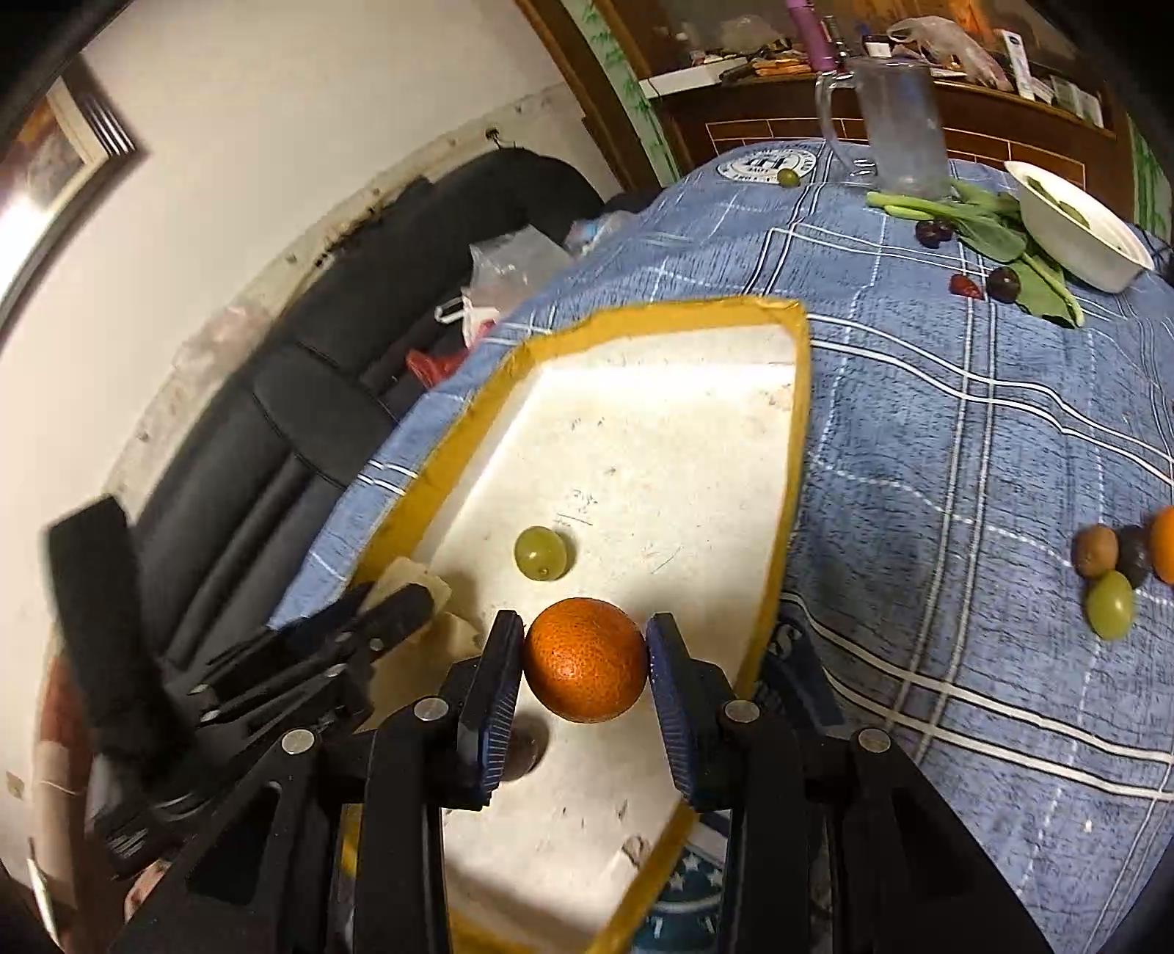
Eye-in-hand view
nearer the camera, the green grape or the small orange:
small orange
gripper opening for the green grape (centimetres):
2.7
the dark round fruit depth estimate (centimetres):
16.2
